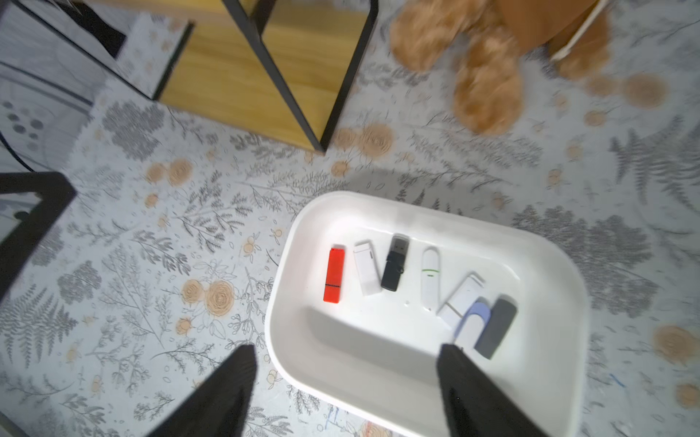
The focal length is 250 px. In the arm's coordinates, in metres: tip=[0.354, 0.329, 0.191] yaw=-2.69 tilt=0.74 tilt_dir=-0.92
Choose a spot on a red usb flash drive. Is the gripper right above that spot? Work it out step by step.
Red usb flash drive: pixel (336, 257)
Going straight down, the gripper lands at: (376, 313)
Offset right in the picture ≈ -0.044 m
Offset up in the picture ≈ 0.056 m
Picture right, in the arm's axes = (cos(yaw), sin(yaw)) = (cos(-2.69), sin(-2.69)) = (-0.900, -0.436)
Picture up, in the arm's axes = (-sin(yaw), cos(yaw)) = (0.436, -0.900)
Move = offset right × picture right + offset up × picture up = -0.044 × (-0.900, -0.436) + 0.056 × (0.436, -0.900) = (0.064, -0.031) m
New position = tip + move = (0.354, 0.329) + (0.064, -0.031) = (0.418, 0.298) m
Length of the move = √(0.064² + (-0.031)²) = 0.071 m
Lined up (within 0.02 m)? 0.071 ≥ 0.02, so no
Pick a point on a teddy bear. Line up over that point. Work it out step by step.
Teddy bear: pixel (506, 28)
Going straight down, the gripper lands at: (376, 313)
Offset right in the picture ≈ 0.148 m
Offset up in the picture ≈ 0.275 m
Picture right, in the arm's axes = (cos(yaw), sin(yaw)) = (cos(-2.69), sin(-2.69)) = (-0.900, -0.436)
Picture up, in the arm's axes = (-sin(yaw), cos(yaw)) = (0.436, -0.900)
Move = offset right × picture right + offset up × picture up = 0.148 × (-0.900, -0.436) + 0.275 × (0.436, -0.900) = (-0.013, -0.312) m
New position = tip + move = (0.354, 0.329) + (-0.013, -0.312) = (0.341, 0.017) m
Length of the move = √((-0.013)² + (-0.312)²) = 0.312 m
Already lined up (within 0.02 m)? 0.312 ≥ 0.02, so no
